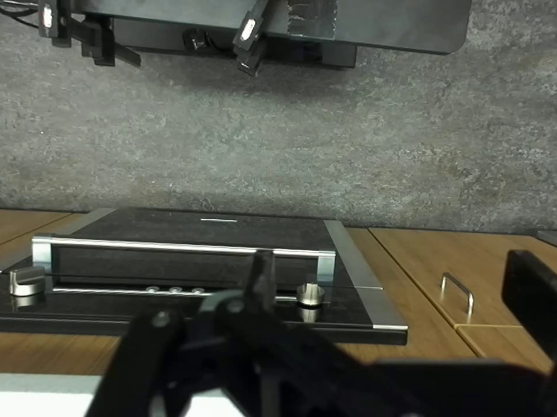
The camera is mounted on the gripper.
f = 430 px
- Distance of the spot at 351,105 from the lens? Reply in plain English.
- It's roughly 45.9 in from the lens.
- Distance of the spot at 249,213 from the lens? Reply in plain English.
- It's roughly 48.1 in from the lens.
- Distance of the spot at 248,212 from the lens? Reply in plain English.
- It's roughly 48.1 in from the lens.
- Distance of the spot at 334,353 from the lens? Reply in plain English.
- It's roughly 3.5 in from the lens.
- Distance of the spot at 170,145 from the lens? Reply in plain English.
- It's roughly 46.8 in from the lens.
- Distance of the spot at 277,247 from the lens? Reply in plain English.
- It's roughly 26.0 in from the lens.
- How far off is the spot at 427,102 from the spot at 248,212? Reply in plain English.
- Roughly 23.3 in in a straight line.
